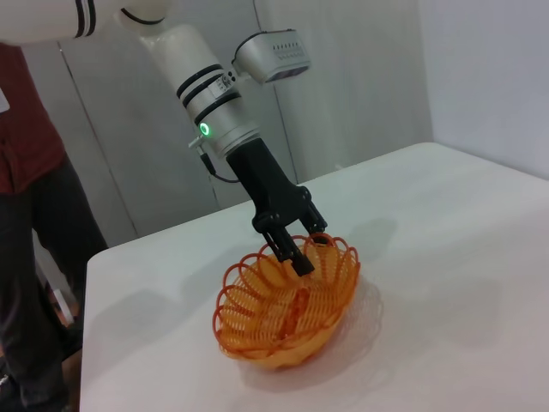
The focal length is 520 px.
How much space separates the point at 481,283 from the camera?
524 mm

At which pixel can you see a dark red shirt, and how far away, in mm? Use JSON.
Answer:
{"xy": [26, 172], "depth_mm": 1265}

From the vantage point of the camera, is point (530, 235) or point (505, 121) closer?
point (530, 235)

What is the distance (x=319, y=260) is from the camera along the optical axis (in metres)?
0.529

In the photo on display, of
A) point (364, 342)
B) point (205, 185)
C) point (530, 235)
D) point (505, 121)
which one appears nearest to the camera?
point (364, 342)

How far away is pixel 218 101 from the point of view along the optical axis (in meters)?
0.486

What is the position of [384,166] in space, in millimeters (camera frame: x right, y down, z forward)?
(175, -69, 866)

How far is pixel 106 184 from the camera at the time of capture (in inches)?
83.40

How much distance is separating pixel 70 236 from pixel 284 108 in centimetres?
93.0

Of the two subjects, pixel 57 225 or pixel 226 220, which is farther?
pixel 57 225

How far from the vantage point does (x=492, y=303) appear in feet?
1.615

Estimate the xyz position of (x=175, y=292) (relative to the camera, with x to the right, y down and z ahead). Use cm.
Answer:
(-12.7, 10.2, 63.2)

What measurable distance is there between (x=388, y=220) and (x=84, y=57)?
5.215 feet

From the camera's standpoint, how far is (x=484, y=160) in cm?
80.2

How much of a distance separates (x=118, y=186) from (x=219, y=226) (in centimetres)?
146.5

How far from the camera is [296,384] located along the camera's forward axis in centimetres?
44.8

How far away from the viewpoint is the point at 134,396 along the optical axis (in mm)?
476

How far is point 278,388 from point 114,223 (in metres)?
1.880
